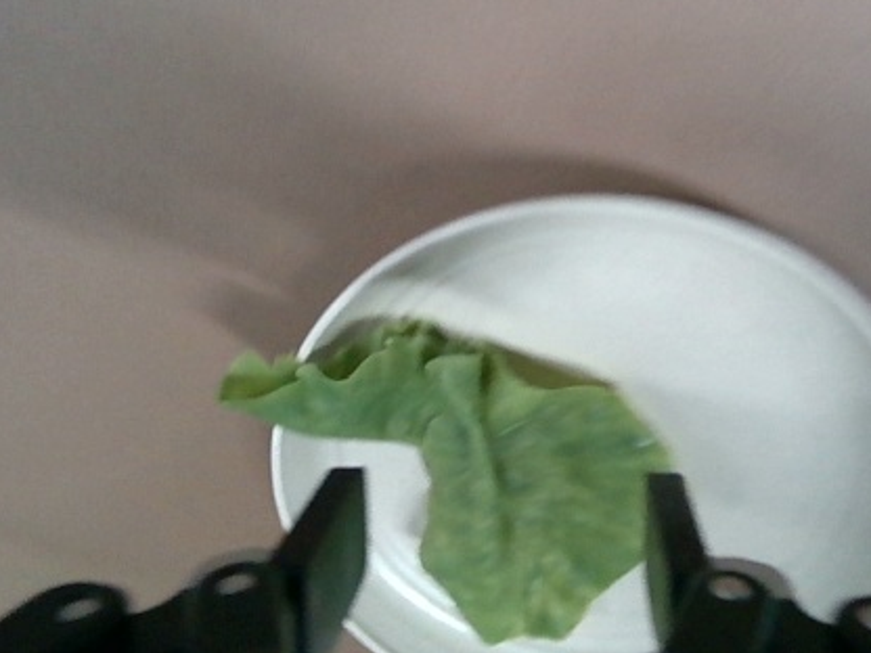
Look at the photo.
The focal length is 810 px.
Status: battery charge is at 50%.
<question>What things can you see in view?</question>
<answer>A lettuce leaf, a white plate and black gripper fingers.</answer>
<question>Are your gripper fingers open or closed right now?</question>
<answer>My gripper fingers are open.</answer>
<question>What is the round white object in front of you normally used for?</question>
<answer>It is normally used for holding or serving food.</answer>
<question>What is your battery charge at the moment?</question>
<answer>My battery charge is at 50%.</answer>
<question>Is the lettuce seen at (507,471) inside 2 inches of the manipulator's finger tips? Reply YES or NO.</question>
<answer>NO</answer>
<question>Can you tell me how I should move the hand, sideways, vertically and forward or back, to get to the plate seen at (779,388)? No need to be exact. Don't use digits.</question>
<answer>three inches to the right, zero inches up, three inches forward</answer>
